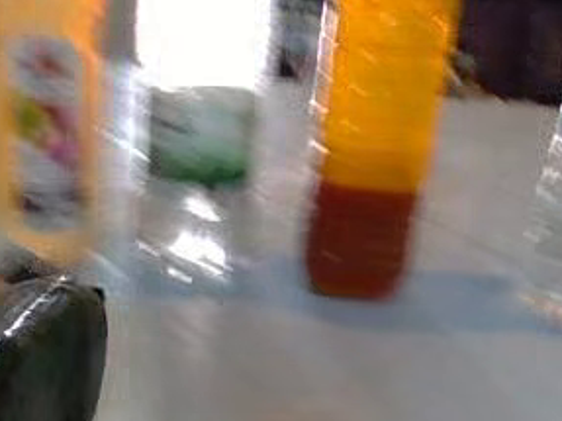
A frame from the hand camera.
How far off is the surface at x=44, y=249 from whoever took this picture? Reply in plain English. The surface at x=44, y=249 sits about 0.409 m away.
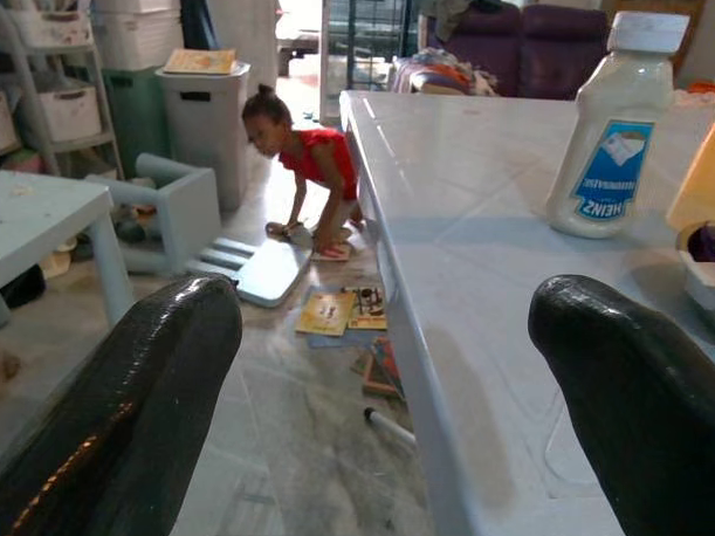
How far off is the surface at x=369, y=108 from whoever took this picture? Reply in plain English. The surface at x=369, y=108 sits about 0.672 m away.
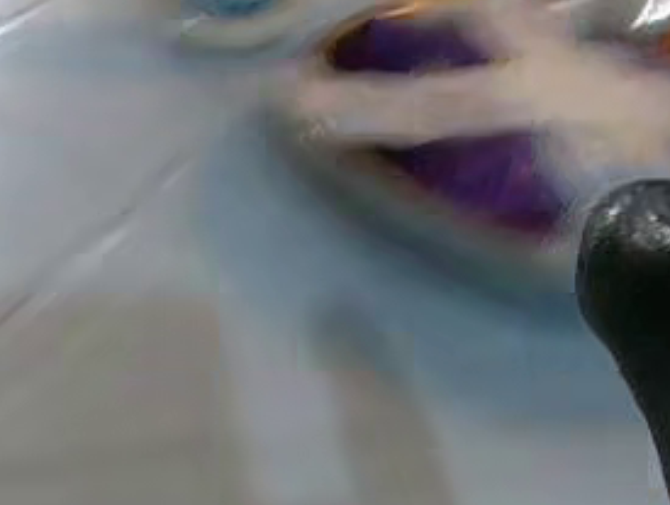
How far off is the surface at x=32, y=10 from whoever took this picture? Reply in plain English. The surface at x=32, y=10 sits about 0.377 m away.
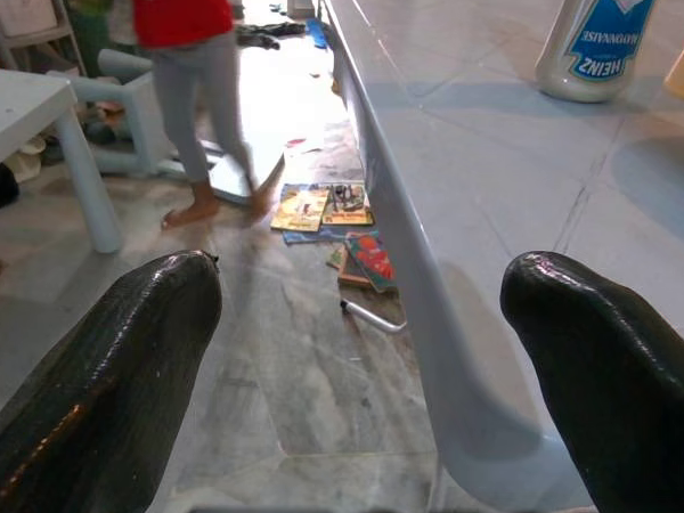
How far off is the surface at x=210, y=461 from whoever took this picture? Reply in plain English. The surface at x=210, y=461 sits about 0.840 m away.
